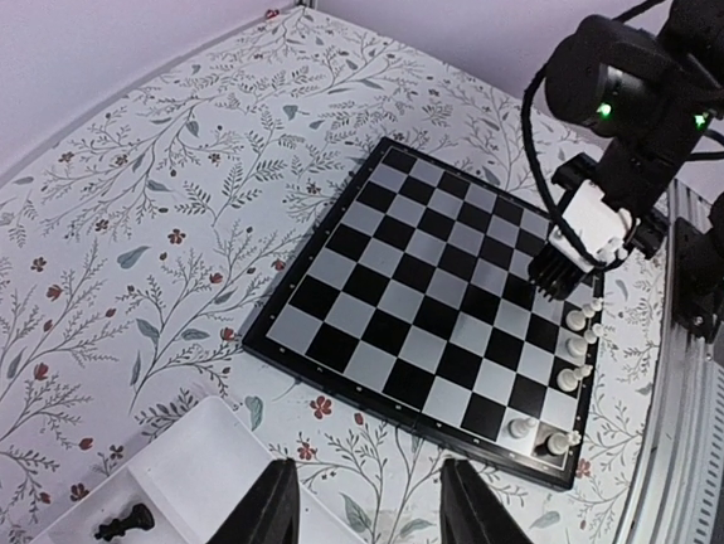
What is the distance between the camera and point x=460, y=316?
Approximately 0.351 m.
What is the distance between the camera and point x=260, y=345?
Approximately 0.311 m.
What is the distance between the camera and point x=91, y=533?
Approximately 0.222 m.
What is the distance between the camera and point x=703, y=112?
Approximately 0.204 m.
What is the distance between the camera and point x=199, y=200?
Approximately 0.393 m.
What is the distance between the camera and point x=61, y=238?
Approximately 0.343 m.
